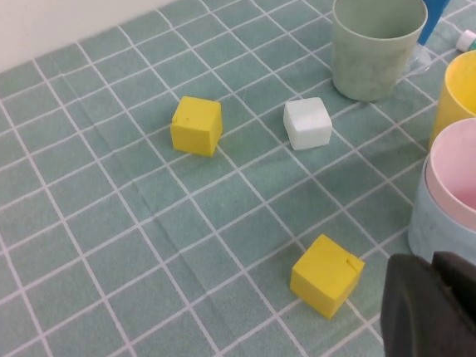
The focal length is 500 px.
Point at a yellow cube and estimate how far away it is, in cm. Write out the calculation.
Pixel: (327, 274)
Edges: (304, 302), (345, 250)
Apparent size = √((345 - 304)² + (302 - 250)²) = 66 px
Real size ≈ 4.7 cm
Distance from the camera = focal length × real size / apparent size = 500 × 4.7 / 66 = 35.6 cm
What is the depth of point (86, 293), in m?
0.378
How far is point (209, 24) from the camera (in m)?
0.579
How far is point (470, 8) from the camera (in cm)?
57.6
